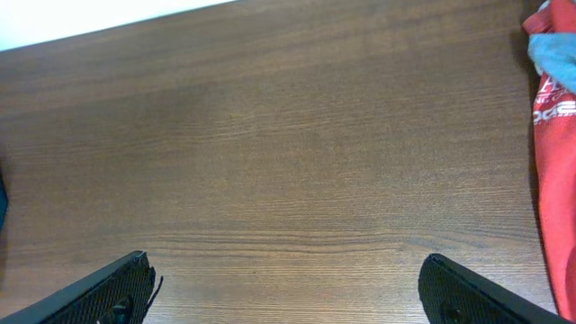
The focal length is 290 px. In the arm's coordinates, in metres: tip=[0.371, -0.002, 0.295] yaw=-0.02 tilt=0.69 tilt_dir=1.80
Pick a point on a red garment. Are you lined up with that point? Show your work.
Red garment: at (556, 162)
Spot straight below the gripper: (331, 240)
Gap right in the picture ≈ 0.261 m
Gap up in the picture ≈ 0.091 m
Picture right, in the arm's axes = (cos(yaw), sin(yaw)) = (cos(-0.02), sin(-0.02)) = (1.000, -0.020)
Picture up, in the arm's axes = (-sin(yaw), cos(yaw)) = (0.020, 1.000)
Move = gap right * picture right + gap up * picture up = 0.261 * (1.000, -0.020) + 0.091 * (0.020, 1.000) = (0.263, 0.086) m
Target = tip + move = (0.371, -0.002) + (0.263, 0.086) = (0.634, 0.084) m
Length of the move = sqrt(0.263^2 + 0.086^2) = 0.277 m
Lined up (within 0.02 m)? 0.277 >= 0.02, so no
